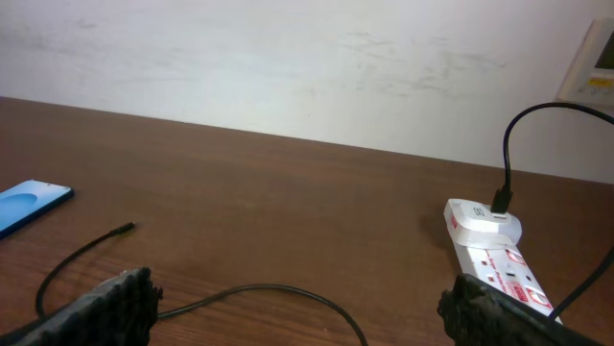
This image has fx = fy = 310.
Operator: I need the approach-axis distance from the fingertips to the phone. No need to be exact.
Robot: About 27 centimetres, forward only.
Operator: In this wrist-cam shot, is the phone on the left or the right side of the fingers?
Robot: Pretty sure it's left.
